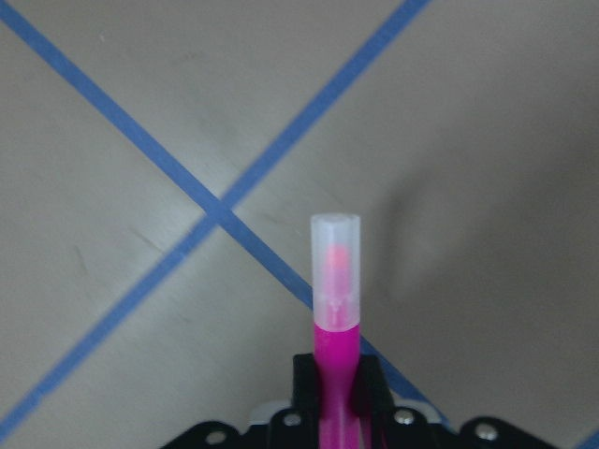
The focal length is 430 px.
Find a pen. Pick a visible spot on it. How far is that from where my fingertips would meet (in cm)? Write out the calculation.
Where the fingertips would meet: pixel (335, 381), depth ~ 16.0 cm
Pen: pixel (335, 231), depth ~ 15.1 cm
Ahead = object depth - fingertip depth = 15.1 - 16.0 = -0.9 cm
Right of the fingertips ~ -0.1 cm
Down from the fingertips ~ -5.6 cm
Total distance = sqrt(ahead**2 + right**2 + down**2) = sqrt((-0.9)**2 + (-0.1)**2 + (-5.6)**2) = 5.7 cm
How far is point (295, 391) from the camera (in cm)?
13.1
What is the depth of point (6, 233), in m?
0.25
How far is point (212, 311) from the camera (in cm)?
24.3
